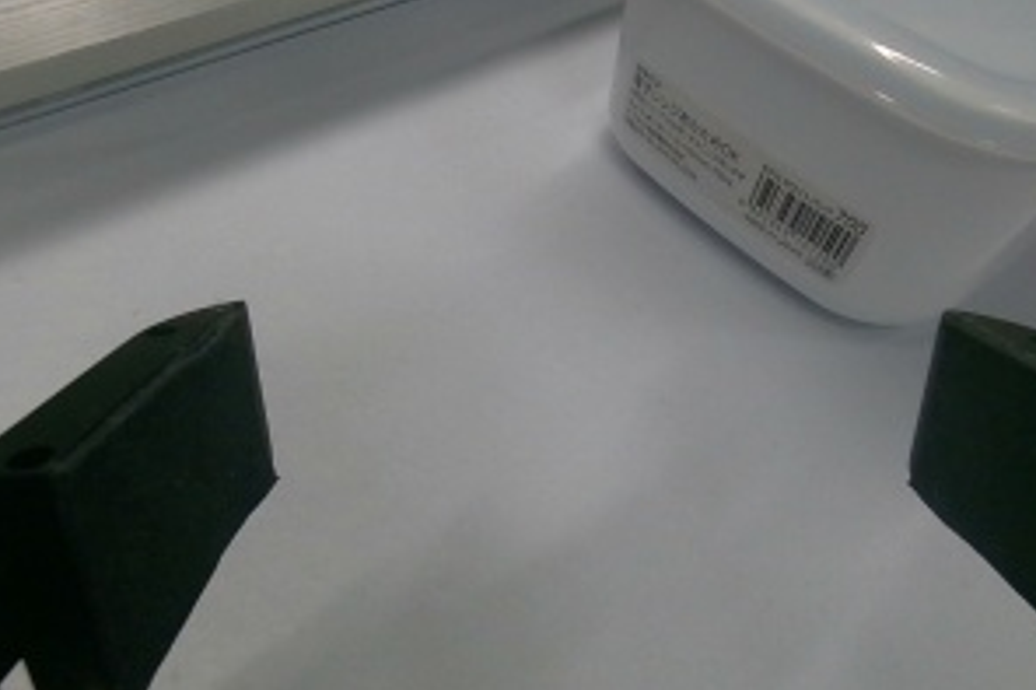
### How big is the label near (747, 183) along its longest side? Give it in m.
0.066 meters

